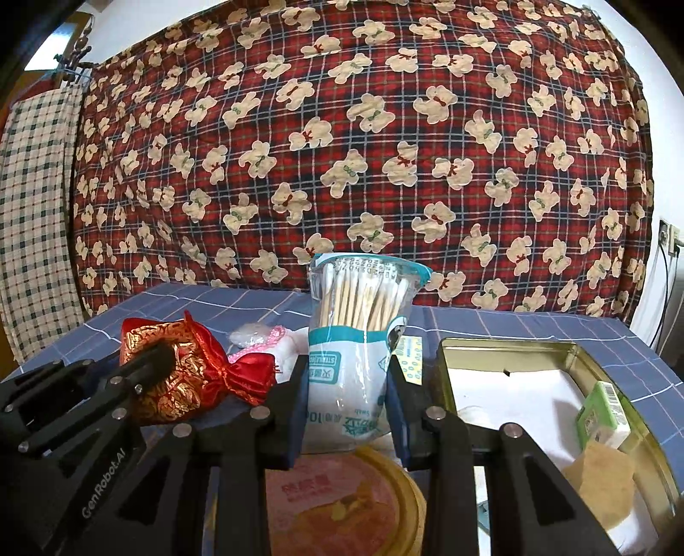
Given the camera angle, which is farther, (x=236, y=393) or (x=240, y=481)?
(x=236, y=393)

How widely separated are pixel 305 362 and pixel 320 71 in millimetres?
487

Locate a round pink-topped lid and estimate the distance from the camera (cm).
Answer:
(337, 501), 9.9 cm

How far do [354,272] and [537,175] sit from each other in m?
0.47

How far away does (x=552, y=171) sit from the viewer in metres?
0.35

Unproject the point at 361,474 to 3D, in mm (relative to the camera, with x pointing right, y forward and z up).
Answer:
(8, 115, -94)

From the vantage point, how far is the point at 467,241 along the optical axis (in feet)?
1.40

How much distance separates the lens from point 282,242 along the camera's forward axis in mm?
459

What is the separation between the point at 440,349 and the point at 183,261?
1.890 feet

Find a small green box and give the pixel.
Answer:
(600, 412)

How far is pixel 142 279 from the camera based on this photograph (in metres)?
0.58

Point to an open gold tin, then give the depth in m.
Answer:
(509, 345), 0.250 m

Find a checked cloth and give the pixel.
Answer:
[33, 213]

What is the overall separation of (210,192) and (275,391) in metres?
0.48

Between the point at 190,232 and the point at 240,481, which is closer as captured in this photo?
the point at 240,481

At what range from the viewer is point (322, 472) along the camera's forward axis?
116mm

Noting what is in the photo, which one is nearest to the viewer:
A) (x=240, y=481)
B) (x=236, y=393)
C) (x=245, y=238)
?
(x=240, y=481)

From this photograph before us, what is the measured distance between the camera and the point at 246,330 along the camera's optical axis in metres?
0.32

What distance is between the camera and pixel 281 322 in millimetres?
385

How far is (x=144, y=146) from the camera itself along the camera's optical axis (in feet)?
1.36

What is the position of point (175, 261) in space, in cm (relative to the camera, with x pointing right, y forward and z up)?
(-41.4, 54.4, 8.1)
